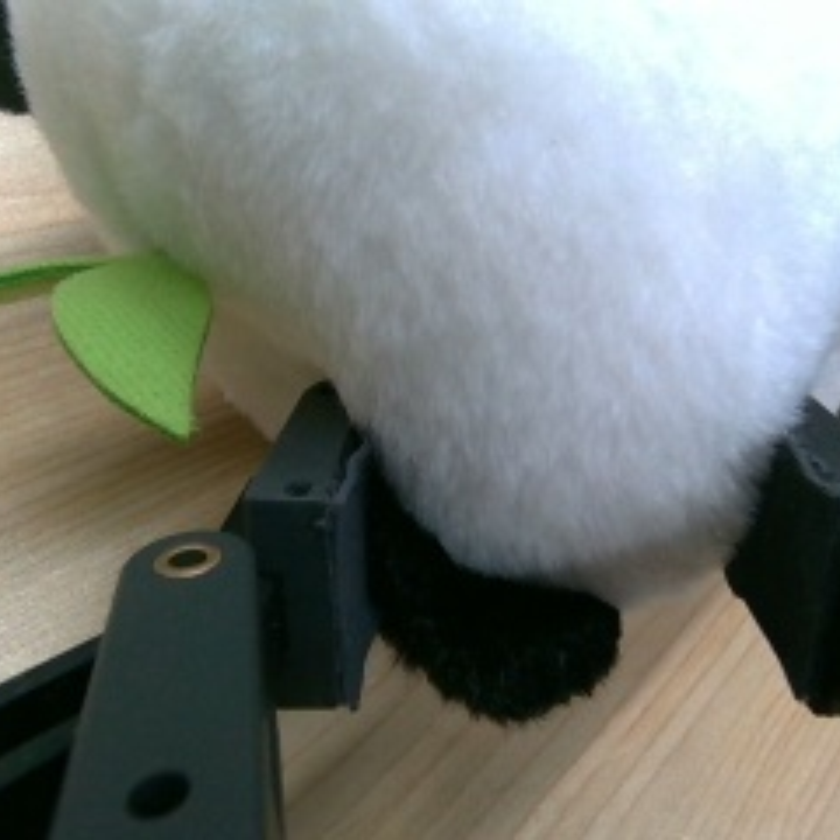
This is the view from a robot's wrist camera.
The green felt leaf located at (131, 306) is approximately 15 millimetres in width.
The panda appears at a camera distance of 71 millimetres.
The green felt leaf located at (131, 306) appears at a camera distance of 87 millimetres.
